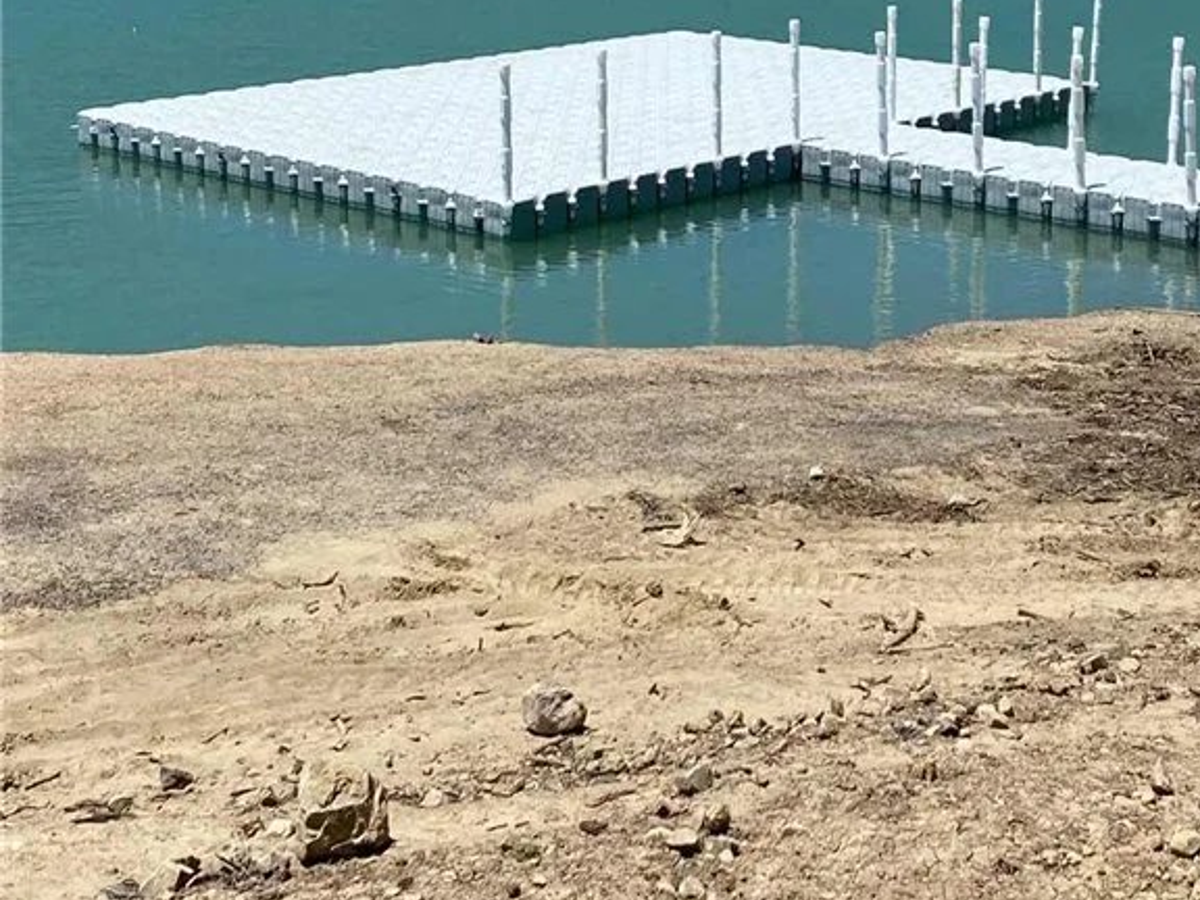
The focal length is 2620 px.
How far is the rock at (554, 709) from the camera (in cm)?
911.7
